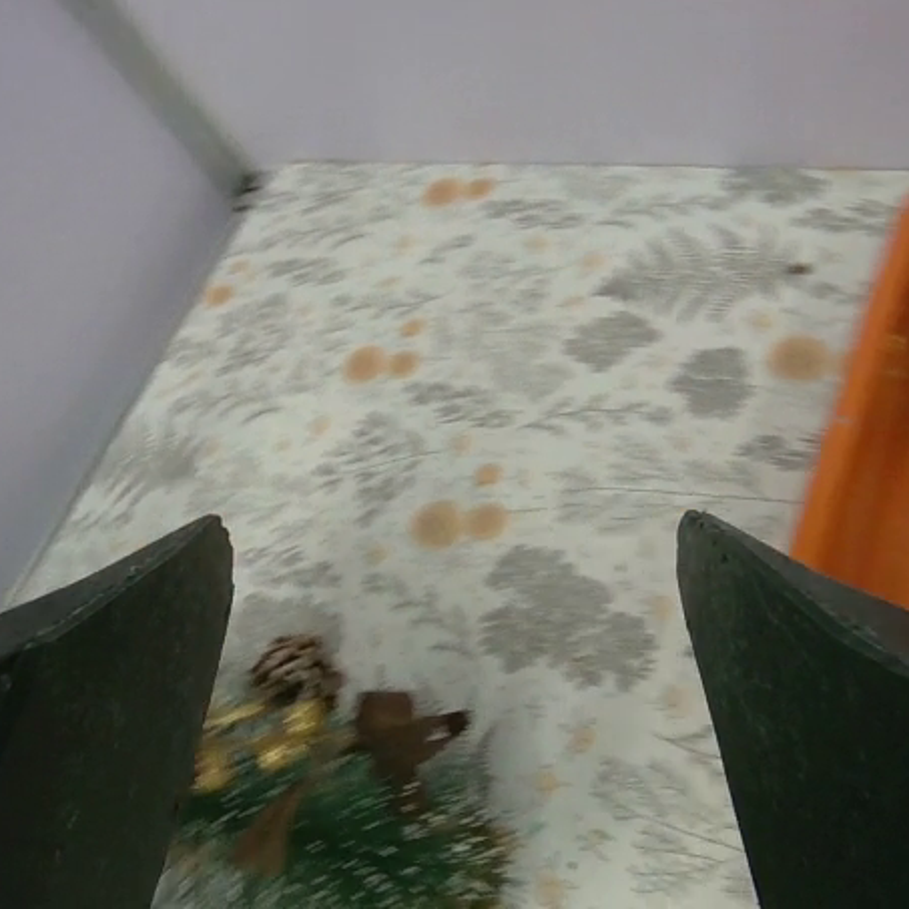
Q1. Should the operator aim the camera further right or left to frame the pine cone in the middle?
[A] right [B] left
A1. [B]

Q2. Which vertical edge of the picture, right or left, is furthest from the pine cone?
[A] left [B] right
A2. [B]

